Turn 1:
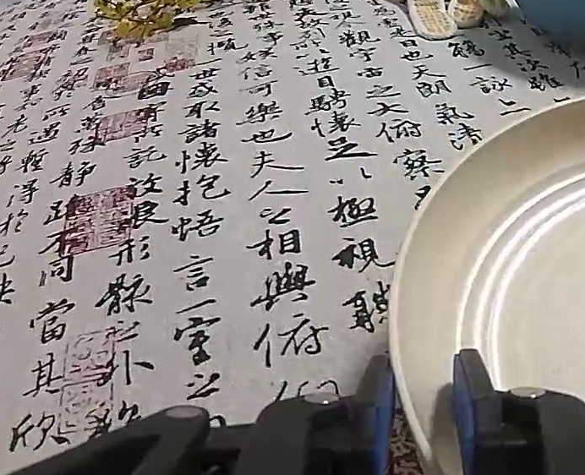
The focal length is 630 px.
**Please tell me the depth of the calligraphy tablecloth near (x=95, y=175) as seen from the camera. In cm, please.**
34.5

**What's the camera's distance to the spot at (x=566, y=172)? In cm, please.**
21.2

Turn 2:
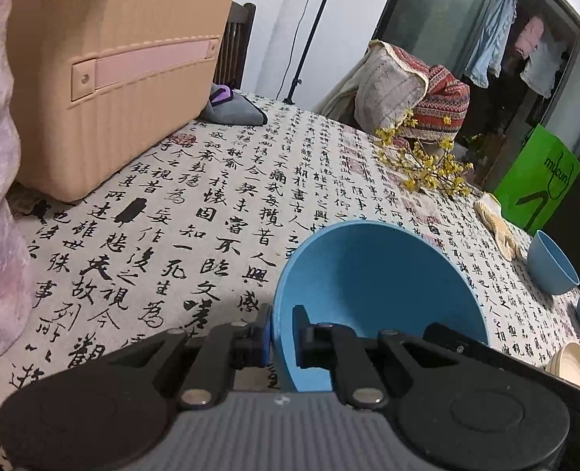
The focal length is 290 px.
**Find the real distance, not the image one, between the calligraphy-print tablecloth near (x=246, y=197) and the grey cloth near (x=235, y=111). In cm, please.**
23.2

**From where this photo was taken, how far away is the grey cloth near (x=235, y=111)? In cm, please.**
47.1

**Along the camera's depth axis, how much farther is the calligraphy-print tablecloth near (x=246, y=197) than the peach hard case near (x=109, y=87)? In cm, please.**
13.4

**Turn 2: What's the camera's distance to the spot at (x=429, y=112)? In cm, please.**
101.3

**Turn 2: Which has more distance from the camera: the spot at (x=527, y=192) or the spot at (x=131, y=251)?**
spot at (x=527, y=192)

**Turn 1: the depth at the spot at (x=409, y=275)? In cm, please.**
16.9

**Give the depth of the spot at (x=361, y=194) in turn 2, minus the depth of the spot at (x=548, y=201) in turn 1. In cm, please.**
21.3

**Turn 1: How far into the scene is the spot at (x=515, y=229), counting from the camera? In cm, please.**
20.1

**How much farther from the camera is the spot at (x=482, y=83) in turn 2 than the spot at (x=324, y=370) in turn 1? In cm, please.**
180.7

